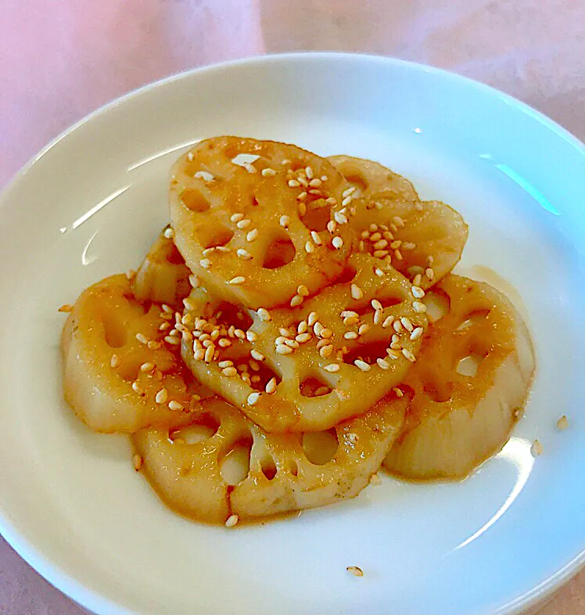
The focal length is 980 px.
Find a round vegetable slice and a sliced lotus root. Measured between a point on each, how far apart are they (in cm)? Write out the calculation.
Round vegetable slice: pixel (464, 383), depth ≈ 20.5 cm
Sliced lotus root: pixel (261, 463), depth ≈ 19.6 cm
Difference across the image ≈ 4.5 cm
Depth difference = 20.5 - 19.6 = 0.9 cm
Distance = √(difference across the image² + depth difference²) = √(4.5² + 0.9²) = 4.6 cm
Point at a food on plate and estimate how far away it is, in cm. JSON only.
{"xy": [296, 336], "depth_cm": 20.1}
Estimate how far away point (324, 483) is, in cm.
19.2
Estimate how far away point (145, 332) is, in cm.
21.4
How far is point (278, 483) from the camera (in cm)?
19.2
